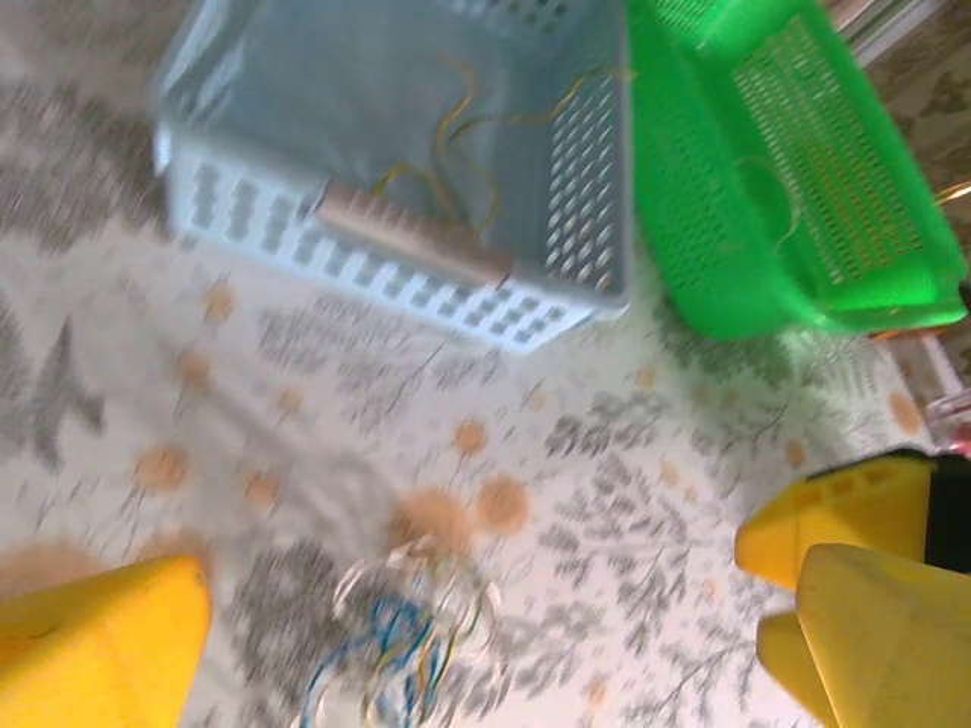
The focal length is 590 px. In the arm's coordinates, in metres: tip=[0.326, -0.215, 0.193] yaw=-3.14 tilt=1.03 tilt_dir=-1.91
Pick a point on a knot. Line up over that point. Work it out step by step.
Knot: at (398, 637)
Spot straight below the gripper: (286, 639)
Gap right in the picture ≈ 0.046 m
Gap up in the picture ≈ 0.001 m
Picture right, in the arm's axes = (cos(yaw), sin(yaw)) = (cos(-3.14), sin(-3.14)) = (-1.000, -0.002)
Picture up, in the arm's axes = (-sin(yaw), cos(yaw)) = (0.002, -1.000)
Move = gap right × picture right + gap up × picture up = 0.046 × (-1.000, -0.002) + 0.001 × (0.002, -1.000) = (-0.046, -0.001) m
Goal = tip + move = (0.326, -0.215) + (-0.046, -0.001) = (0.280, -0.216) m
Distance to move = √((-0.046)² + (-0.001)²) = 0.046 m
Lined up already (within 0.02 m)? 0.046 ≥ 0.02, so no
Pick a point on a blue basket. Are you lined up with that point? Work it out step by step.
Blue basket: at (569, 182)
Spot straight below the gripper: (286, 639)
Gap right in the picture ≈ 0.119 m
Gap up in the picture ≈ 0.252 m
Picture right, in the arm's axes = (cos(yaw), sin(yaw)) = (cos(-3.14), sin(-3.14)) = (-1.000, -0.002)
Picture up, in the arm's axes = (-sin(yaw), cos(yaw)) = (0.002, -1.000)
Move = gap right × picture right + gap up × picture up = 0.119 × (-1.000, -0.002) + 0.252 × (0.002, -1.000) = (-0.118, -0.252) m
Goal = tip + move = (0.326, -0.215) + (-0.118, -0.252) = (0.208, -0.467) m
Distance to move = √((-0.118)² + (-0.252)²) = 0.278 m
Lined up (within 0.02 m)? 0.278 ≥ 0.02, so no
